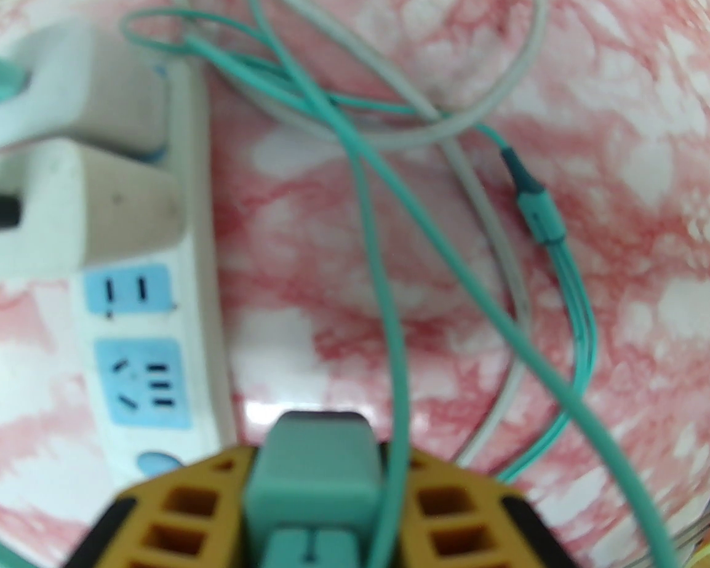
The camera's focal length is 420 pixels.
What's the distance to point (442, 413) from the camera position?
165 mm.
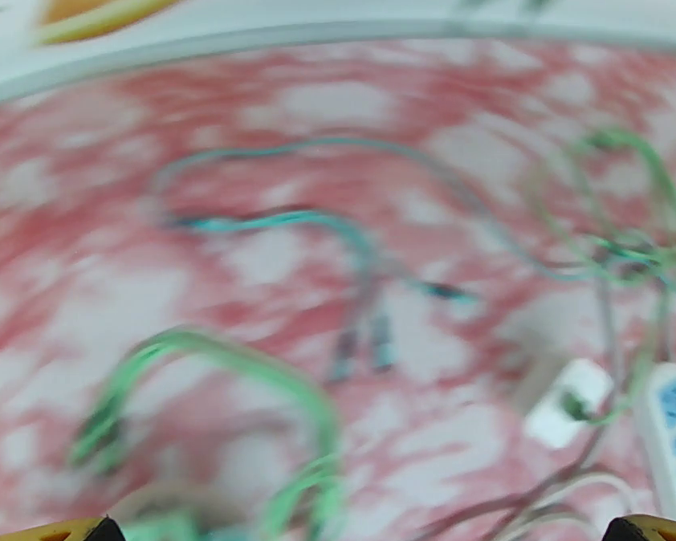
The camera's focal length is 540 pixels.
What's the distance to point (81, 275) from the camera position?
328 mm.
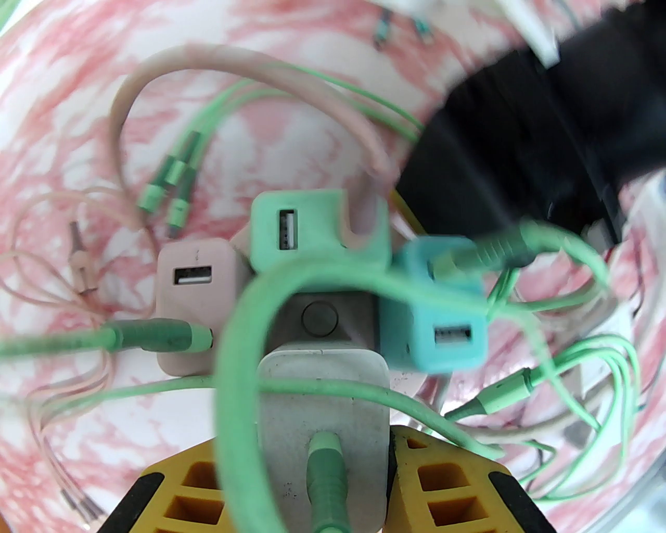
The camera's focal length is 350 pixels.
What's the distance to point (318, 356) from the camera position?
71 mm.
